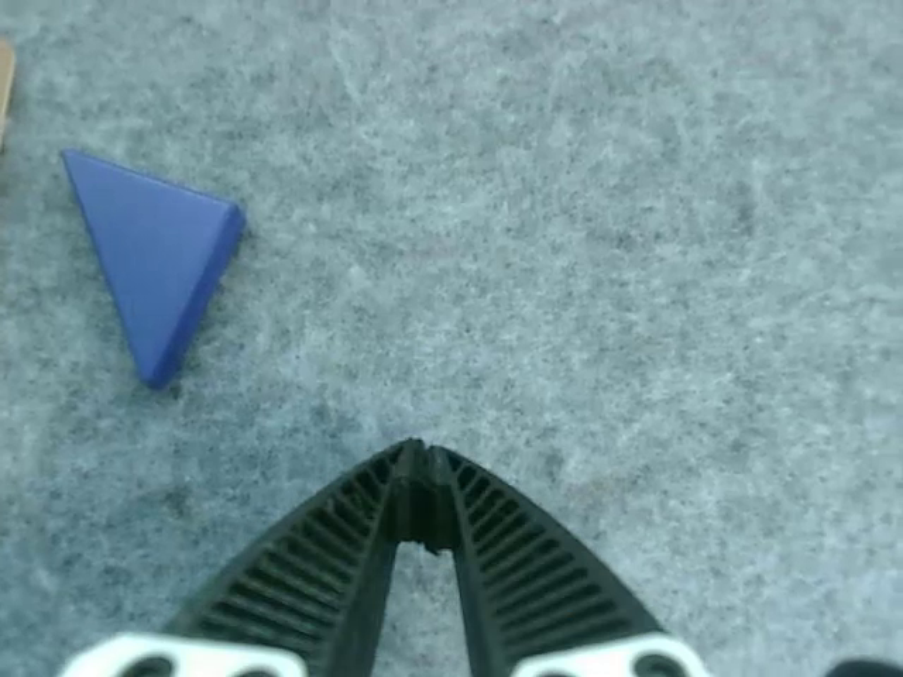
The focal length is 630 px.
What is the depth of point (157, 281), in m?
0.15
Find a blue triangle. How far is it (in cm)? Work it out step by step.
Location: (164, 239)
Edges: (104, 272), (242, 223)
Size in pixels = sqrt((242 - 104)^2 + (272 - 223)^2) = 146 px
Real size: about 3.3 cm
Depth = focal length * real size / size in pixels = 630 * 3.3 / 146 = 14.2 cm
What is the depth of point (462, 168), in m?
0.16
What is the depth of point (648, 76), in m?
0.17
